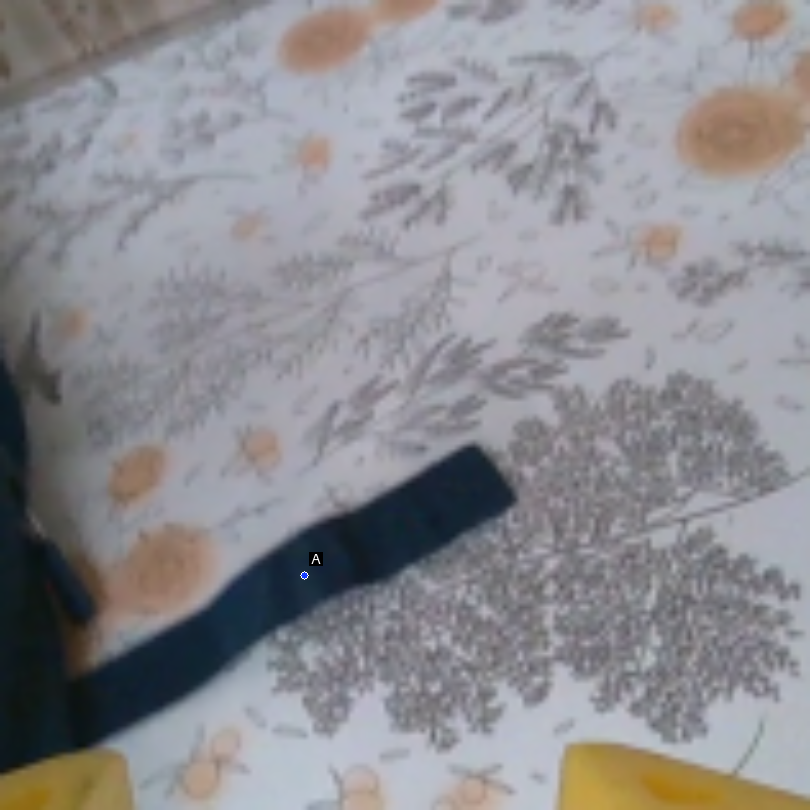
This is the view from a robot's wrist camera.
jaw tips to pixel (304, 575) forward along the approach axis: 7 inches
